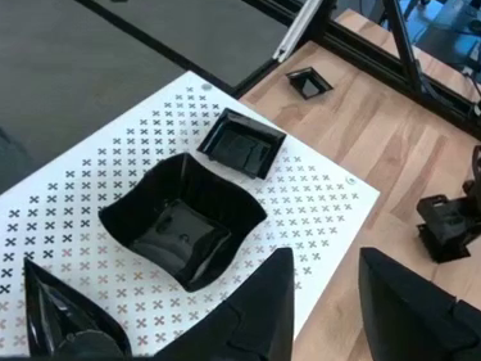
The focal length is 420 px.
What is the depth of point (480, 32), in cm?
274.8
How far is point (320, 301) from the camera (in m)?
0.489
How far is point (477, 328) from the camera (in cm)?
6.5
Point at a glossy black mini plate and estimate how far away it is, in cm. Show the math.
Location: (241, 144)
Edge pixels: (211, 130), (275, 158)
Apparent span = sqrt((275 - 211)^2 + (158 - 130)^2) = 70 px
True span ≈ 6.1 cm
Depth = focal length * true span / apparent span = 420 * 6.1 / 70 = 36.6 cm
